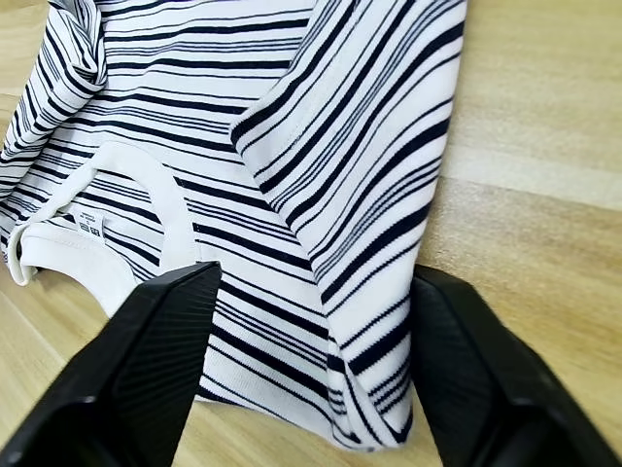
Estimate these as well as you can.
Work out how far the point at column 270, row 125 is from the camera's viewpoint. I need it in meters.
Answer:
0.116 meters
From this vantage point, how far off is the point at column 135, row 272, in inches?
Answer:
6.2 inches
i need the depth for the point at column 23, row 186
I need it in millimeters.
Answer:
232 millimeters
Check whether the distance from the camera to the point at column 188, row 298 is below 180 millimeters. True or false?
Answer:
True
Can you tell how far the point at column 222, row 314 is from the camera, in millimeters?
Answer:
128 millimeters
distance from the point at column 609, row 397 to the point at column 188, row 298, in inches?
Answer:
4.3 inches
